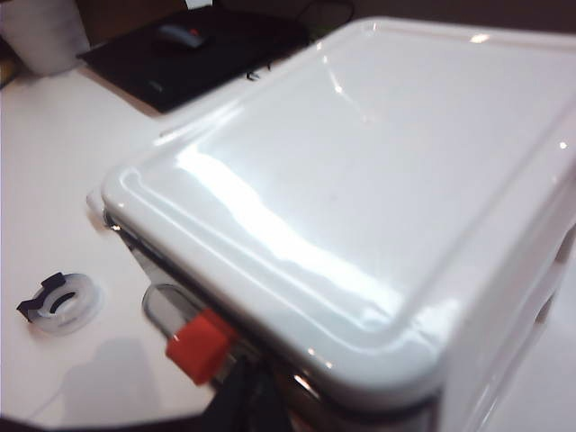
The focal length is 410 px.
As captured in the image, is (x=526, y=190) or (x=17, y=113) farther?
(x=17, y=113)

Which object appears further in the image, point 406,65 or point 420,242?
point 406,65

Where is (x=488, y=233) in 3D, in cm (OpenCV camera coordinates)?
(4.8, 0.5, 10.1)

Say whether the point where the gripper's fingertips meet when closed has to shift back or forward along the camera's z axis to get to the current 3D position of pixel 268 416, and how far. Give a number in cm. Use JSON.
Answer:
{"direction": "back", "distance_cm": 1.8}

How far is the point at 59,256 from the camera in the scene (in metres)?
0.38

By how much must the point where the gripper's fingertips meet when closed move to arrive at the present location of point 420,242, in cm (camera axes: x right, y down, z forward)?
(4.1, -3.0, 0.6)

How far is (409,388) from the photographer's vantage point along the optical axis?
0.259 feet

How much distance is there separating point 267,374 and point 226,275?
0.092ft

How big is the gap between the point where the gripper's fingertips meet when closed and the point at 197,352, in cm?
3.6

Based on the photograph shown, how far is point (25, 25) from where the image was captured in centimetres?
71.5

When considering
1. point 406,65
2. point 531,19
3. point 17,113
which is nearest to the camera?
point 406,65

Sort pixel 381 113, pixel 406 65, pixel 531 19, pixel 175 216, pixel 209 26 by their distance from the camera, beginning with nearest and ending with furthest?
pixel 175 216 → pixel 381 113 → pixel 406 65 → pixel 531 19 → pixel 209 26

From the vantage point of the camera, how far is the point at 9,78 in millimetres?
803

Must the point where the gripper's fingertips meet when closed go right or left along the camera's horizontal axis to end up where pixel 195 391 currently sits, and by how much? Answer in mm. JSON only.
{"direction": "left", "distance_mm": 51}

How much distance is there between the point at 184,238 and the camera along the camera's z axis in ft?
0.39

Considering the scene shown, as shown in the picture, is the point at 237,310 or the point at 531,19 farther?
the point at 531,19

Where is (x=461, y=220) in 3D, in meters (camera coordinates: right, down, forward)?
(0.043, 0.001, 0.105)

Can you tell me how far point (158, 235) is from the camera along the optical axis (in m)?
0.12

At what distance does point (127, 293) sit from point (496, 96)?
0.29 metres

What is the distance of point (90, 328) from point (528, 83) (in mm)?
313

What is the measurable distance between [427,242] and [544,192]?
1.41 inches

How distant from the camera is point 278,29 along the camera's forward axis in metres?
0.66

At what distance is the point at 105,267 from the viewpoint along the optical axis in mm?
353

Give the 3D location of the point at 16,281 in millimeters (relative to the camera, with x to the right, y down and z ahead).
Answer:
(-243, 59, 361)

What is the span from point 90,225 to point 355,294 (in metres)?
0.37

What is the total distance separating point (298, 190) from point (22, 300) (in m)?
0.32

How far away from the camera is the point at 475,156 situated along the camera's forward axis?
12.2cm
